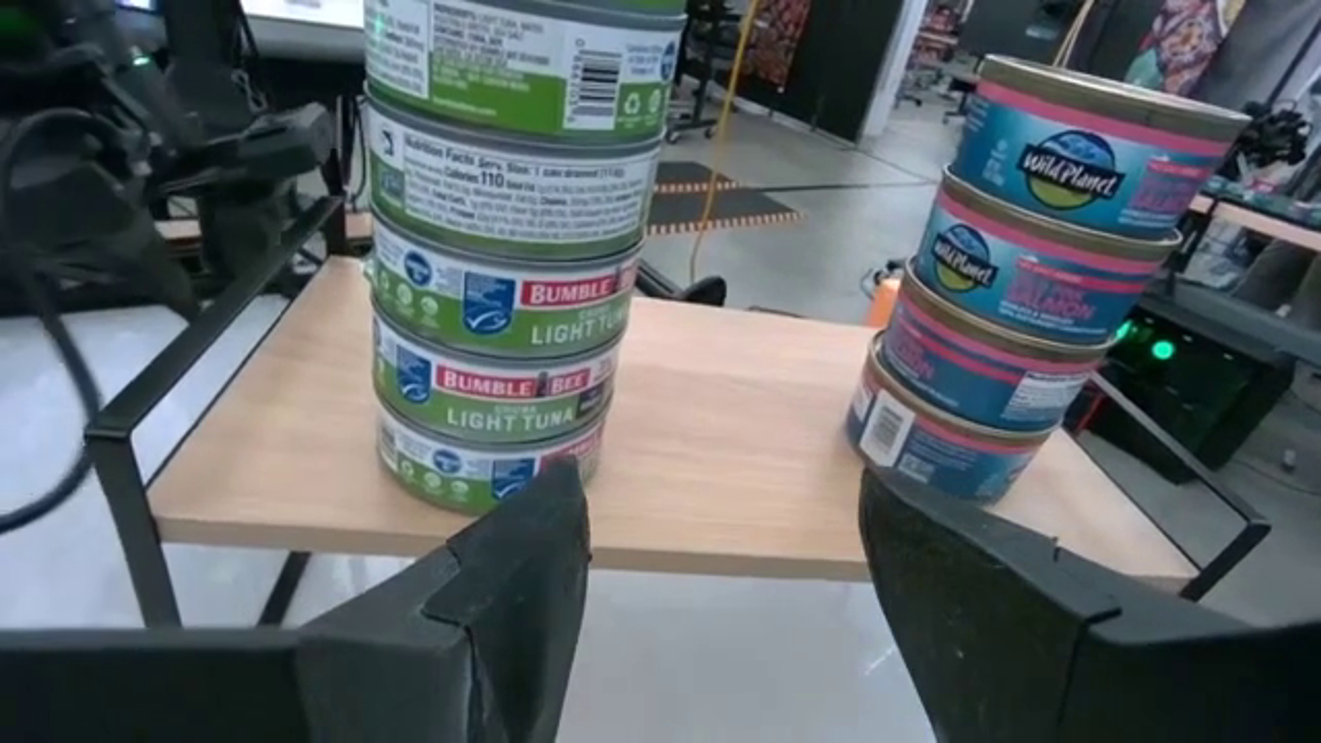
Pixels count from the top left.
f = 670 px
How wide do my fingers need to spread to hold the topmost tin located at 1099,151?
0.043 metres
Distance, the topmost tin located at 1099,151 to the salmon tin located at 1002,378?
0.086 metres
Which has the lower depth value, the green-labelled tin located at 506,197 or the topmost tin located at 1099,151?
The green-labelled tin
